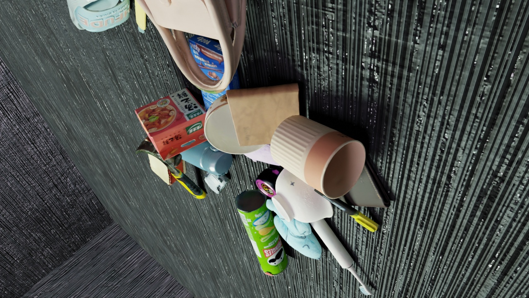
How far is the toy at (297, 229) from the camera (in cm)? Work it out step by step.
Edges: (267, 199), (319, 259)
True size across the view ≈ 15.8 cm
Size in the image = √((319 − 267)² + (259 − 199)²) = 79 px
Focal length ≈ 380 px
Depth = focal length × true size / size in the image = 380 × 15.8 / 79 = 76.0 cm
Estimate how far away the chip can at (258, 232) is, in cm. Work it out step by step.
Edges: (246, 190), (279, 273)
True size across the view ≈ 20.5 cm
Size in the image = √((279 − 246)² + (273 − 190)²) = 89 px
Depth = focal length × true size / size in the image = 380 × 20.5 / 89 = 87.5 cm
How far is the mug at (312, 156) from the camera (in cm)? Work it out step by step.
Edges: (272, 135), (360, 175)
True size across the view ≈ 13.5 cm
Size in the image = √((360 − 272)² + (175 − 135)²) = 97 px
Depth = focal length × true size / size in the image = 380 × 13.5 / 97 = 52.9 cm
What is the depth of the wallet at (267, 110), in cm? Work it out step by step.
Edges: (230, 110), (299, 110)
True size across the view ≈ 10.3 cm
Size in the image = 299 − 230 = 69 px
Depth = focal length × true size / size in the image = 380 × 10.3 / 69 = 56.7 cm
